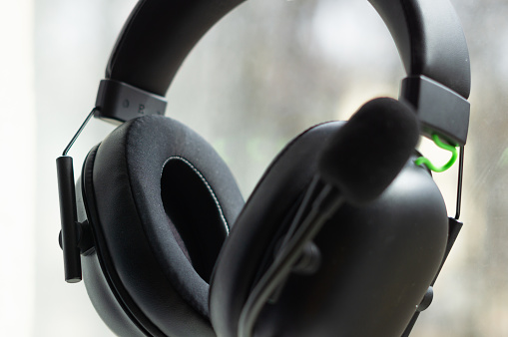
**Question:** The spot at x=126, y=208 closer than the spot at x=421, y=206? Return a boolean.
**Answer:** False

**Question:** distance from camera to the foam microphone windscreen at x=370, y=150?
**Answer:** It's 11.3 in away.

**Question:** How distant is the foam microphone windscreen at x=370, y=150 from the spot at x=396, y=222?
**Answer:** Straight line: 1.7 in.

**Question:** Depth estimate for the spot at x=364, y=229, please.
**Answer:** About 12.3 in.

